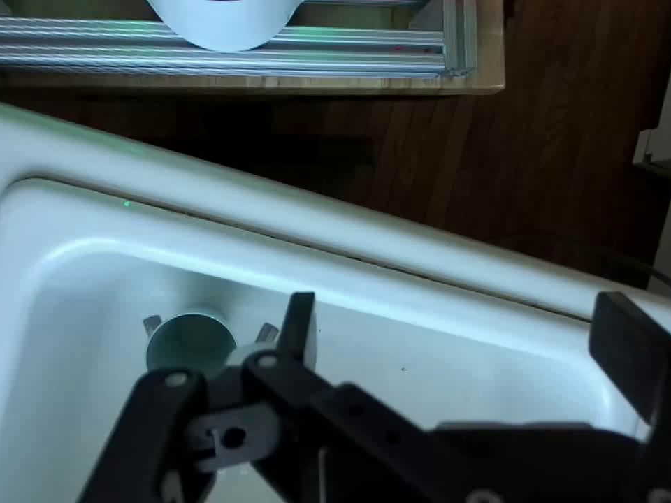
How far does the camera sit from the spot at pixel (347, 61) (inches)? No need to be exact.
Somewhere near 21 in.
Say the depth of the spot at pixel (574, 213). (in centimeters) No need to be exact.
Somewhere near 160 cm.
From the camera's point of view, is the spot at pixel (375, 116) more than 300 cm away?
No.
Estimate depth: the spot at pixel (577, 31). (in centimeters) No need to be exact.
157 cm or so.
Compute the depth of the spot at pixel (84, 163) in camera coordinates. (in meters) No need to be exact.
Roughly 0.45 m from the viewpoint.
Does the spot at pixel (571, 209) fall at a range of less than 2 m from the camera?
Yes.
